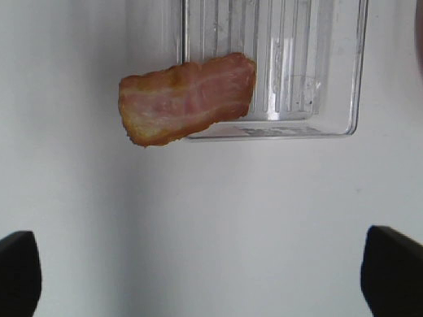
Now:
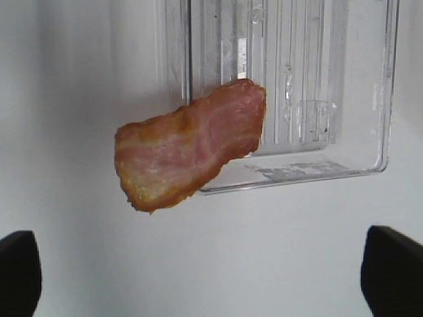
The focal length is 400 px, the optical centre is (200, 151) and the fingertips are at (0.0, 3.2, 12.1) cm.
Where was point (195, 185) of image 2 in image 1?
[184, 132]
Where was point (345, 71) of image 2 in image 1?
[329, 51]
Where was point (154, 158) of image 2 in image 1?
[149, 104]
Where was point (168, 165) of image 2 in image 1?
[161, 111]
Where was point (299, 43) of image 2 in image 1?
[288, 24]
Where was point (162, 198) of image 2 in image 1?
[155, 137]
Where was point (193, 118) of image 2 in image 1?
[184, 77]
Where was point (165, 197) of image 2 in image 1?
[157, 137]
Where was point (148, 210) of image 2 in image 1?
[143, 145]
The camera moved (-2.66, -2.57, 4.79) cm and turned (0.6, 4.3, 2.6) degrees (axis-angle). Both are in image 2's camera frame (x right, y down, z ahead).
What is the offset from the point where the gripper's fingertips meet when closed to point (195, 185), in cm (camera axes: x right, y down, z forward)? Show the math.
In image 1: (184, 132)
Lens distortion: small
With the camera's turn undone = (184, 132) rotated by (-0.6, -4.3, -2.6) degrees = (153, 138)
Disparity in y = 138 − 185 = -47 px
Pixels from centre = 138 − 151 = -13 px
Depth = (focal length × move down − pixels from centre × move ahead) / disparity = (400 × (-2.57) − (-13) × 4.79) / (-47) = (-1028 − (-62.27)) / (-47) = -965.73 / (-47) = 20.5 cm
Right of the camera = (x − centre x) × depth / focal length = (195 − 200) × 20.5 / 400 = -0.3 cm
Down from the camera = (y − centre y) × depth / focal length = (185 − 151) × 20.5 / 400 = 1.7 cm
Offset = (right, down, depth) − fingertips = (-0.3, 1.7, 20.5) − (0.0, 3.2, 12.1) = (-0.3, -1.5, 8.4) cm
Between the fingers? no
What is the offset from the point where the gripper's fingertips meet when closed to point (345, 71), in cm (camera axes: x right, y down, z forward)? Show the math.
In image 1: (329, 51)
Lens distortion: small
With the camera's turn undone = (329, 51) rotated by (-0.6, -4.3, -2.6) degrees = (292, 52)
Disparity in x = 292 − 345 = -53 px
Pixels from centre = 292 − 200 = 92 px
Depth = (focal length × move right − pixels from centre × move ahead) / disparity = (400 × (-2.66) − 92 × 4.79) / (-53) = (-1064 − 440.68) / (-53) = -1504.68 / (-53) = 28.4 cm
Right of the camera ≈ 10.1 cm
Down from the camera ≈ -5.6 cm
Offset = (right, down, depth) − fingertips = (10.1, -5.6, 28.4) − (0.0, 3.2, 12.1) = (10.1, -8.8, 16.3) cm
Between the fingers? no
